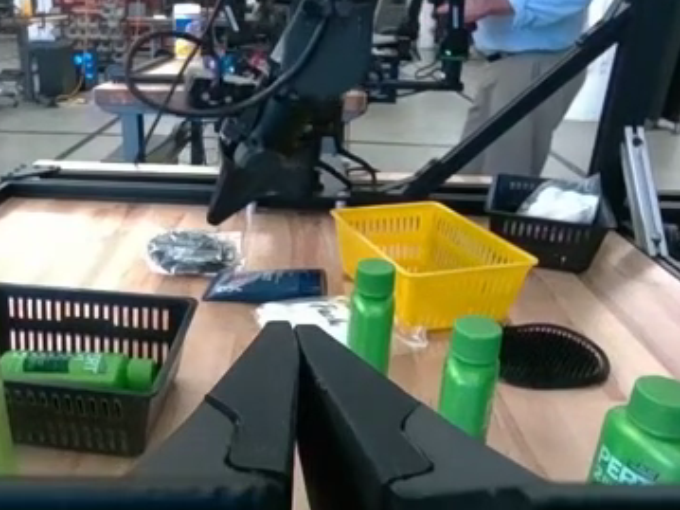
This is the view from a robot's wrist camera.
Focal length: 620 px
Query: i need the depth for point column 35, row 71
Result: I'd estimate 3824 mm.
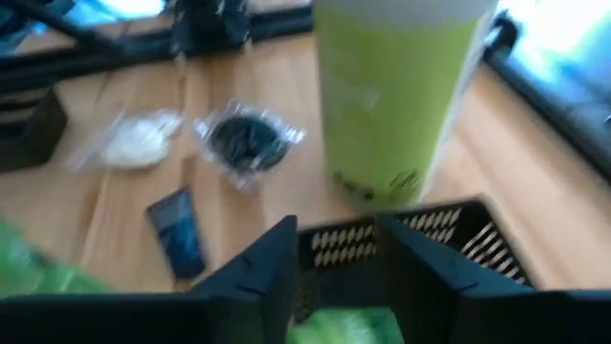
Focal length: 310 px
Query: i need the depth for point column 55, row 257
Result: I'd estimate 287 mm.
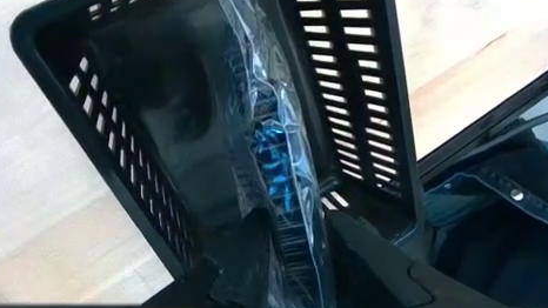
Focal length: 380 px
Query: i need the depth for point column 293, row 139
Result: I'd estimate 91 mm.
